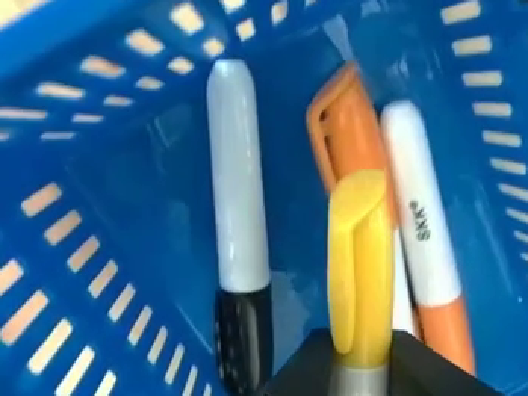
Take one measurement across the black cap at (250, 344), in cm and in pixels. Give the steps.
Physical span ≈ 1.5 cm
Opposite edges: (215, 346), (271, 343)
Apparent span = sqrt((271 - 215)^2 + (346 - 343)^2) = 56 px
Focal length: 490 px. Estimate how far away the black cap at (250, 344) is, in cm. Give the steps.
Distance from the camera = focal length * physical span / apparent span = 490 * 1.5 / 56 = 13.1 cm
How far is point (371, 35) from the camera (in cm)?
10.9
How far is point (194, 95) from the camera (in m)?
0.11
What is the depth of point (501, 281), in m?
0.14
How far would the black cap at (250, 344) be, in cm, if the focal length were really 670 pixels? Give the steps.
Distance from the camera = focal length * physical span / apparent span = 670 * 1.5 / 56 = 17.9 cm
